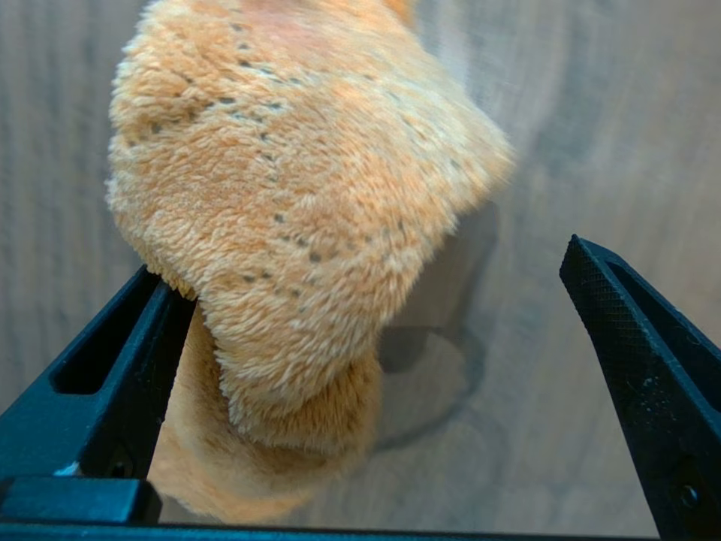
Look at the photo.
Q1. Determine whether the spot at pixel 571,185 is located at a distance greater than 300 mm from the camera. (Y/N)
A1. N

Q2. What's the distance to the spot at pixel 557,334 from the camera position, in mm? Leave out the unit.
A2. 156

Q3. Camera-to-spot at pixel 28,24 range, in mm? Leave out the unit.
A3. 119

